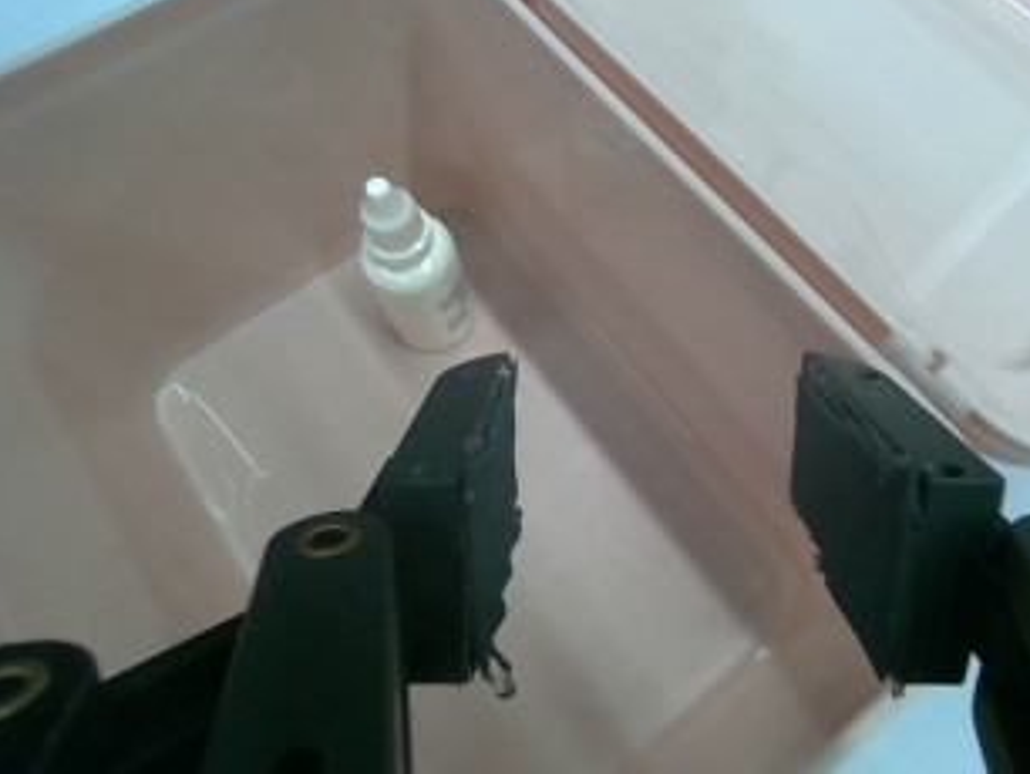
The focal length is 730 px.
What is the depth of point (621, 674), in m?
0.23
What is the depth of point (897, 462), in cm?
7.4
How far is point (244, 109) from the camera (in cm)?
20.9
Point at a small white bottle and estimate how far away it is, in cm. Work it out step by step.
Position in the image: (408, 250)
Endpoints: (372, 282), (454, 241)
Apparent size = √((454 - 372)² + (282 - 241)²) = 92 px
True size ≈ 2.8 cm
Depth = focal length · true size / apparent size = 730 · 2.8 / 92 = 22.2 cm
